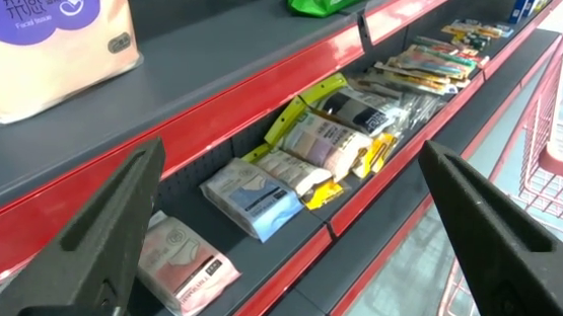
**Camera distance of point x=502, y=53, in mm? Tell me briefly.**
1188 millimeters from the camera.

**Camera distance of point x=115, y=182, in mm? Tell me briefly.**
97 millimeters from the camera.

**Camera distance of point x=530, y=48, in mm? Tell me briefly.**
2034 millimeters from the camera.

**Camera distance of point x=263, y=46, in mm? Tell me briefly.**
346 millimeters from the camera.

